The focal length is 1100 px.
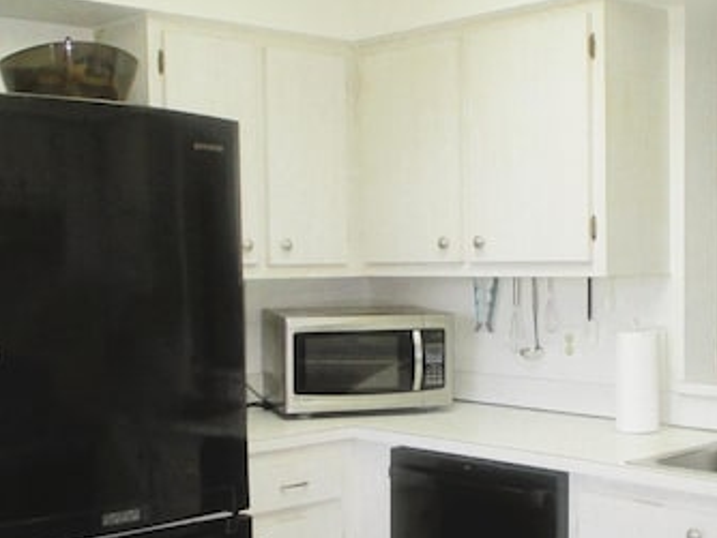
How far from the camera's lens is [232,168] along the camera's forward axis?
277 cm

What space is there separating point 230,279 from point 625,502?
3.63 ft

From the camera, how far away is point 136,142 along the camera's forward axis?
257 centimetres

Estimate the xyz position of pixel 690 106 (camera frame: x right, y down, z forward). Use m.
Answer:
(0.94, -0.46, 3.12)

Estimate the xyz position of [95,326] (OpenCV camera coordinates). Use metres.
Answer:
(-0.59, 0.13, 2.48)

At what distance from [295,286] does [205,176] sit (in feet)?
3.80

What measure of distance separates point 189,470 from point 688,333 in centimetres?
146

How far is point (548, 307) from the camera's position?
11.4 feet

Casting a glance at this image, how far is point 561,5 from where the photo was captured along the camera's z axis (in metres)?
3.05

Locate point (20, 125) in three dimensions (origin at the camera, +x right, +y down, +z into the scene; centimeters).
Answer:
(-71, -30, 238)

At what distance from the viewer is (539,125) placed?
122 inches

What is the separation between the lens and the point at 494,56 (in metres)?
3.22

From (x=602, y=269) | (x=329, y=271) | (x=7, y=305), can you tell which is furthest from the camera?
(x=329, y=271)

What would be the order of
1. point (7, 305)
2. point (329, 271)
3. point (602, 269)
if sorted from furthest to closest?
point (329, 271)
point (602, 269)
point (7, 305)

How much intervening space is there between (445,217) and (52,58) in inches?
48.2

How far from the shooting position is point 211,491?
106 inches

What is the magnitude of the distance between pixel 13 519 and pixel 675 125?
6.72 feet

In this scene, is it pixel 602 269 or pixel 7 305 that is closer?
pixel 7 305

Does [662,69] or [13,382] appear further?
[662,69]

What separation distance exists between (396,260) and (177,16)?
3.23 ft

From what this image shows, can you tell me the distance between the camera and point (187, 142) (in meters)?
2.66

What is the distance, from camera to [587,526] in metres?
2.64

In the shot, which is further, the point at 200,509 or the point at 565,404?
the point at 565,404
